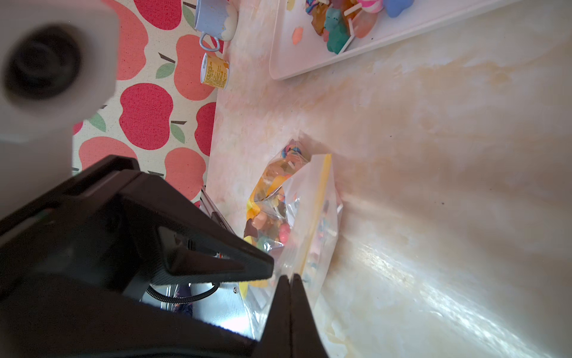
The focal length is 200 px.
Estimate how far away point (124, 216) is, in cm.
9.3
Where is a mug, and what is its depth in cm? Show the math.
Pixel: (217, 14)
Edges: (195, 25), (236, 25)
Apparent span = 236 - 195 = 41 px
Real span ≈ 10.2 cm
Depth = focal length * real span / apparent span = 200 * 10.2 / 41 = 49.8 cm
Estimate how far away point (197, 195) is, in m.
0.745
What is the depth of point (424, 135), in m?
0.139
